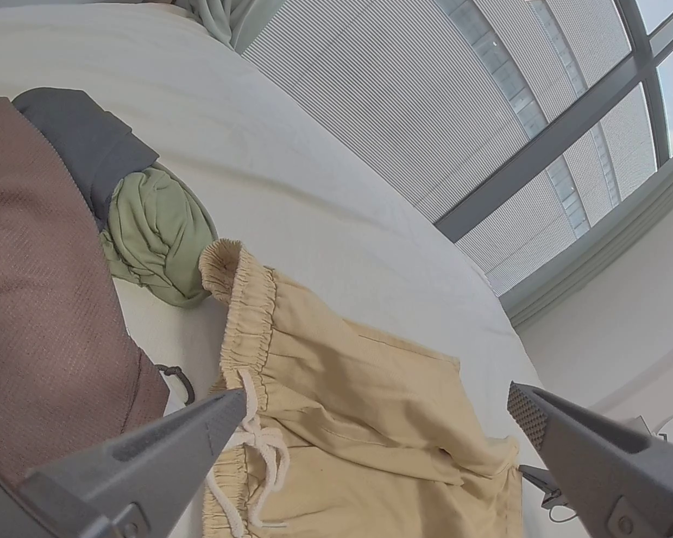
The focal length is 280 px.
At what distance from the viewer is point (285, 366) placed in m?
0.186

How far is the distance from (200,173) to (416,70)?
103.7cm

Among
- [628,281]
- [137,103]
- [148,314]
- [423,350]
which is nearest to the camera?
[148,314]

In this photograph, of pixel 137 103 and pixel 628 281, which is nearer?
pixel 137 103

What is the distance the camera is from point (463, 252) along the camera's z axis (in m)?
1.441

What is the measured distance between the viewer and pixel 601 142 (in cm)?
104.9

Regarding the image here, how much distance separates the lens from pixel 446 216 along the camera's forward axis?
1439 millimetres

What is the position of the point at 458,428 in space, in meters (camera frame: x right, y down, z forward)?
(0.108, 0.149, 0.224)

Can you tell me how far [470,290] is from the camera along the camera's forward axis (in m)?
1.004

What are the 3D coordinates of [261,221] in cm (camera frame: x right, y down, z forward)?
(-10.0, -6.2, 36.8)

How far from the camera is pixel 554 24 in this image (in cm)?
73.8

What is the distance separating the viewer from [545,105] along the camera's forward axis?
102.0 centimetres

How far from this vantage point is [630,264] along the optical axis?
1.318 m

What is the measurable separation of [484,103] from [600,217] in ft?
4.048

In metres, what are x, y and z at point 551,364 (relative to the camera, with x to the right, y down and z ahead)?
(1.459, 0.688, 1.560)

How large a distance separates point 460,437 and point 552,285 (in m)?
1.837

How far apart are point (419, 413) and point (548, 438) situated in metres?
0.159

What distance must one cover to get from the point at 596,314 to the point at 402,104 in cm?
185.4

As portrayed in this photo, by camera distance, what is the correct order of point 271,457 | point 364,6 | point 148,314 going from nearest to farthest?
point 271,457
point 148,314
point 364,6

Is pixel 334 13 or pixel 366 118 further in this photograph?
pixel 366 118

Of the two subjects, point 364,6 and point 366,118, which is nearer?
point 364,6

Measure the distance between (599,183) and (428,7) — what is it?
1426 mm

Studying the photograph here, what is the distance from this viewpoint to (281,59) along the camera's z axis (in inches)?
35.57
